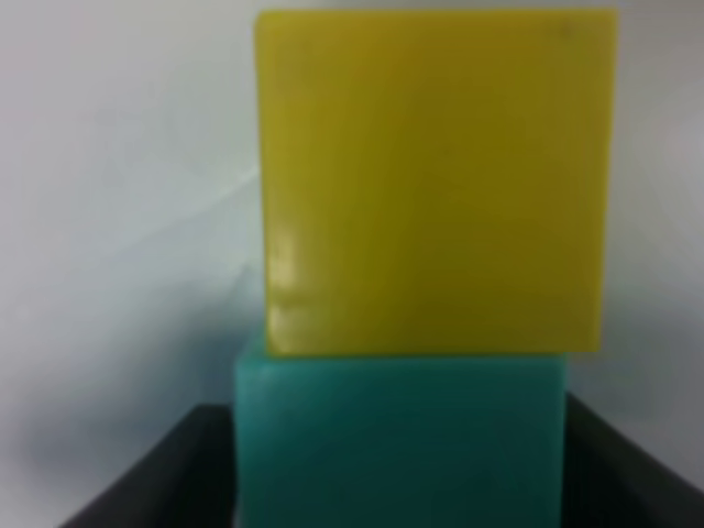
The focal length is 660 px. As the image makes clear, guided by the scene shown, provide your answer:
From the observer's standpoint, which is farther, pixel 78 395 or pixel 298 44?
pixel 78 395

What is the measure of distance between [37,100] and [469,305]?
7.7 centimetres

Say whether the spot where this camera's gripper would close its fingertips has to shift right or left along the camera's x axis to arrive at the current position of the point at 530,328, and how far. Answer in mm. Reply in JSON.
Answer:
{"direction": "right", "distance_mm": 20}

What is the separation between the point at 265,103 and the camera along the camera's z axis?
3.43 inches

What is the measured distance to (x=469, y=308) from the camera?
0.091m

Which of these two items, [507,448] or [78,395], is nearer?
[507,448]

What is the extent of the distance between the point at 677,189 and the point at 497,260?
39 mm

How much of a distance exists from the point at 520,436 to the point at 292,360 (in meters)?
0.033

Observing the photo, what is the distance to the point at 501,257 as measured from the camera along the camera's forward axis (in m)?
0.091

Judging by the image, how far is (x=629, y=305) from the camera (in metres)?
0.112

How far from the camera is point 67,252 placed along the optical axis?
0.113 m

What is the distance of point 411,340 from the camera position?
9.1 centimetres

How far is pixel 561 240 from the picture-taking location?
0.090 meters

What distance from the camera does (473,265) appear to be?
9.1 centimetres

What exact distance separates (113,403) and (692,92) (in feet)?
0.356

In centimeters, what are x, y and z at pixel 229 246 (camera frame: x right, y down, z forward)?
(-2.0, -0.4, 11.2)

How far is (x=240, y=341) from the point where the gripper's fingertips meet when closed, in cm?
3.0

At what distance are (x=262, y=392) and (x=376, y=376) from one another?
0.016m

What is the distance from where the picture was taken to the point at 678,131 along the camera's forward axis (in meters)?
0.107

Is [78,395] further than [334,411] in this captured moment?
Yes

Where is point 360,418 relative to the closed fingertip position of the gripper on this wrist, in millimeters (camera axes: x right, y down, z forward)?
(-3, -10, -29)

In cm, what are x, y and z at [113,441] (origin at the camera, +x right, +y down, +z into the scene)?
(-3.6, 2.7, 10.2)

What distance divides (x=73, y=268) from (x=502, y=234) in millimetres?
71

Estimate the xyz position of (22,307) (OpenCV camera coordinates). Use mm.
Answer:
(-56, 7, 114)
